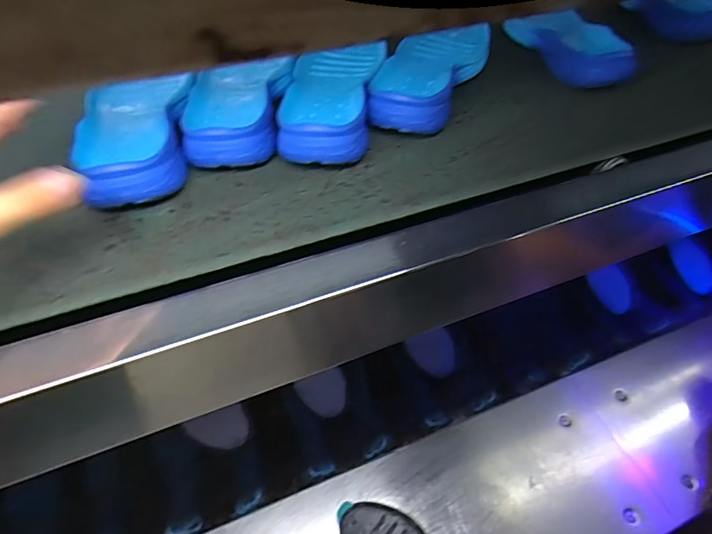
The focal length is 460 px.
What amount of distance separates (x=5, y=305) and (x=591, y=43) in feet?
1.940

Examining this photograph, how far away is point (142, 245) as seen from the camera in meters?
0.369

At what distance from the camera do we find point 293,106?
0.447 metres

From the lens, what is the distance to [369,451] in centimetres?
69.9

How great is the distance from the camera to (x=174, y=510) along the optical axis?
0.648 m

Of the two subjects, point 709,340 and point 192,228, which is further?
point 709,340

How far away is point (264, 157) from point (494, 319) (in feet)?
1.790

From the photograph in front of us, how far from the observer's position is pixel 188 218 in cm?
38.6

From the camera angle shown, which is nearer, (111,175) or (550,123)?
(111,175)

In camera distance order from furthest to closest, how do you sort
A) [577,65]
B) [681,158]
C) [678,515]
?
[678,515] → [577,65] → [681,158]

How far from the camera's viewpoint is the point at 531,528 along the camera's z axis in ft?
1.951

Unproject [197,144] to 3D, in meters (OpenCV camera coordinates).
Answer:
(-0.130, -0.102, 0.398)

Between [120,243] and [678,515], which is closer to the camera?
[120,243]

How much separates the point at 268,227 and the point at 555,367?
1.993 ft

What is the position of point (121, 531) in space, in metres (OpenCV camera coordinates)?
(-0.304, 0.346, 0.644)

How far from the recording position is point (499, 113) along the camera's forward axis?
18.40 inches

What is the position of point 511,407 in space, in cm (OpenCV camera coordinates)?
(23.8, 21.3, 69.0)

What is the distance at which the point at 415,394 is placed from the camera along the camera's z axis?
73.3 centimetres

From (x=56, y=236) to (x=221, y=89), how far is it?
215mm

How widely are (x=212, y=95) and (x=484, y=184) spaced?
0.931 ft

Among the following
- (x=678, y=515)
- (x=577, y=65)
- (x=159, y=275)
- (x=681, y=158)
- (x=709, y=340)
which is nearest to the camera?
(x=159, y=275)

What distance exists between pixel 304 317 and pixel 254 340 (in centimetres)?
8.2

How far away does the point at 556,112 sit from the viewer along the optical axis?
1.538 ft
